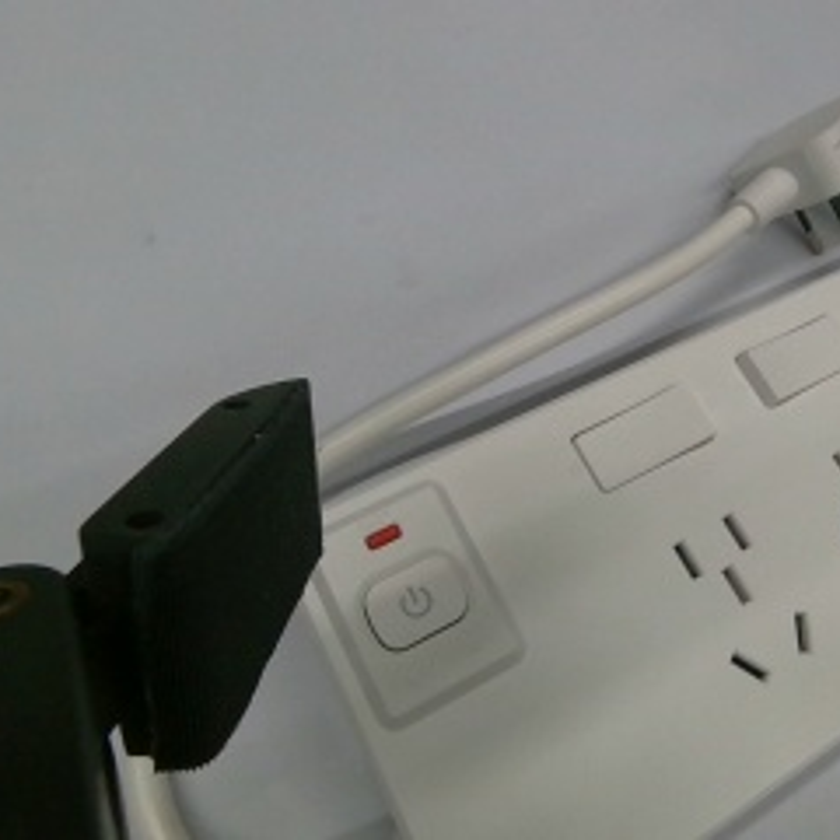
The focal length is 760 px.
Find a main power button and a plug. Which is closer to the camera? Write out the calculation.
Main power button: at (418, 596), depth ≈ 14.0 cm
Plug: at (827, 148), depth ≈ 18.9 cm
Depths: 14.0 < 18.9
Closer: main power button
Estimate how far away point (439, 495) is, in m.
0.149
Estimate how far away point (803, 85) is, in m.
0.246
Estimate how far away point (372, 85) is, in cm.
21.9
